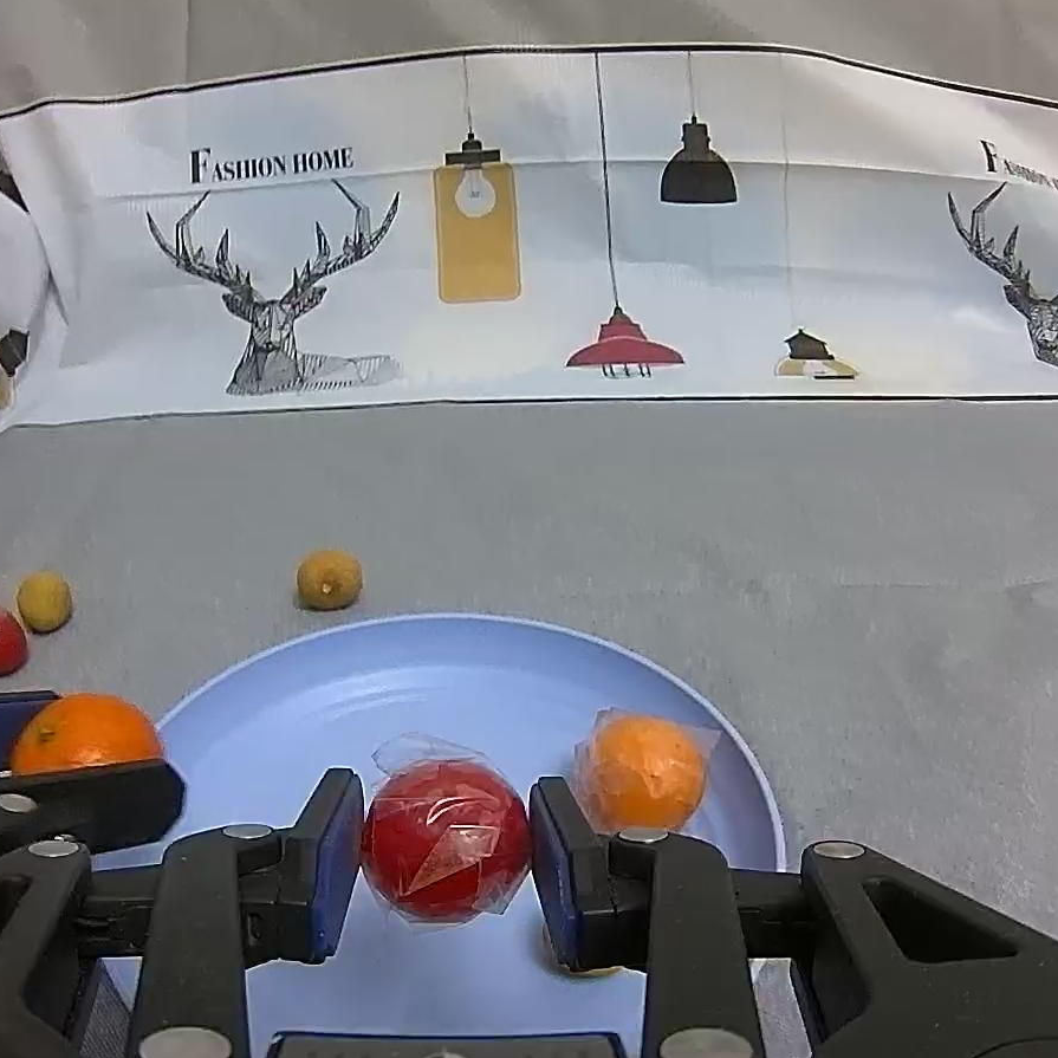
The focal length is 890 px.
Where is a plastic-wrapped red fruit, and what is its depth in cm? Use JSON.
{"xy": [446, 831], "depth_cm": 13.1}
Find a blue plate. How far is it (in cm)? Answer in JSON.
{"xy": [518, 693], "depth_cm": 31.4}
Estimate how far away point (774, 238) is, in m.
0.596
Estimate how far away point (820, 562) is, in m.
0.384
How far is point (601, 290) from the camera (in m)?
0.622
